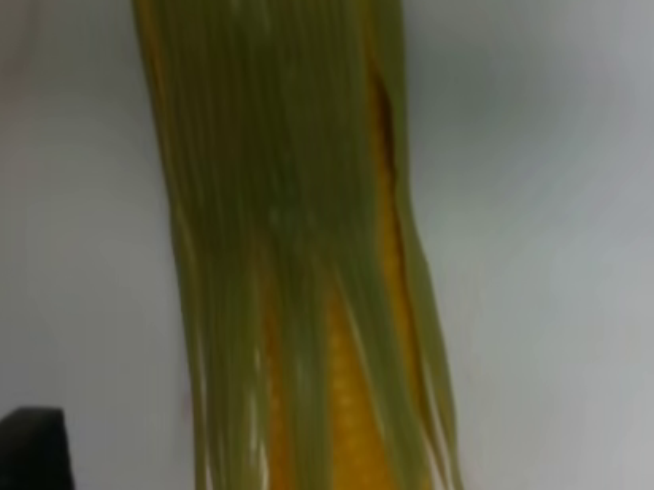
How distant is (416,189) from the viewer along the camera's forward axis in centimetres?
19.3

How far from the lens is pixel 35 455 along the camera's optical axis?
4.33 inches

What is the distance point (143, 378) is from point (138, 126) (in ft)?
0.176

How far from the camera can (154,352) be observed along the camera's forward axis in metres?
0.207

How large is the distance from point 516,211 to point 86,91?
0.301 ft

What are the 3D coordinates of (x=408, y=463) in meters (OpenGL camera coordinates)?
(0.015, -0.041, -0.181)

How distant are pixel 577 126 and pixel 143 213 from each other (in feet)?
0.298

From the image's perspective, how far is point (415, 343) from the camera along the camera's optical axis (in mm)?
187

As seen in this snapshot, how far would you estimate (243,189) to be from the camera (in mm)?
169

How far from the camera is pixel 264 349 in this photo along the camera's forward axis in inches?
6.80

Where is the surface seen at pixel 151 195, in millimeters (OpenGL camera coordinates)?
(-37, 10, -202)

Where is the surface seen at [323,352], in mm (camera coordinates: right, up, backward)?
(-1, -19, -173)

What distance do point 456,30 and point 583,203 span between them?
0.142 feet

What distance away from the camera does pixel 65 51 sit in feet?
0.659

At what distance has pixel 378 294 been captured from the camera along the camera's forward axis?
17.6 centimetres

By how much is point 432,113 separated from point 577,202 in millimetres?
34

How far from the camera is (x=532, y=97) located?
0.189m

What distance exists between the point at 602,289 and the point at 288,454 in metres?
0.072
